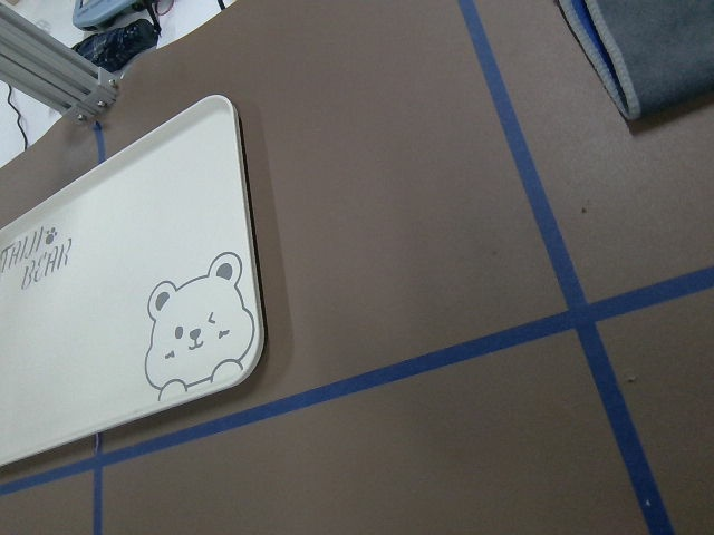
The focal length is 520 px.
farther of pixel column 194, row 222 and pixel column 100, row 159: Pixel column 100, row 159
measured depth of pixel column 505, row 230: 30.8cm
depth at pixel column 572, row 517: 25.2cm
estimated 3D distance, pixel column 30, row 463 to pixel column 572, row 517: 46.2cm
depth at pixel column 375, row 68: 39.3cm
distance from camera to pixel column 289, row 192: 40.2cm
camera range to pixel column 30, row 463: 46.8cm
